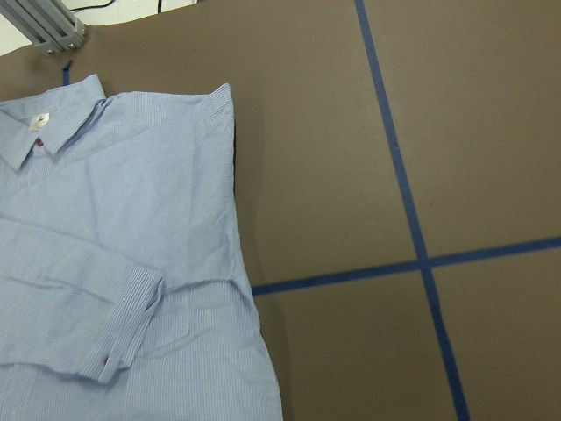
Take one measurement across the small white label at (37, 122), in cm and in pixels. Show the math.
True size ~ 3.0 cm
Opposite edges: (30, 130), (47, 113)
Size in the image = sqrt((47 - 30)**2 + (130 - 113)**2) = 24 px
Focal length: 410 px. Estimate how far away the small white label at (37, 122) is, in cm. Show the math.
Distance from the camera = focal length * true size / size in the image = 410 * 3.0 / 24 = 51.2 cm
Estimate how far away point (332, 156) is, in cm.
43.6
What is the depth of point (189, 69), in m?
0.51
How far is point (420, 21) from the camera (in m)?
0.47
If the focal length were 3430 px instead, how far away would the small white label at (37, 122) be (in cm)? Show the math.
Distance from the camera = focal length * true size / size in the image = 3430 * 3.0 / 24 = 428.8 cm
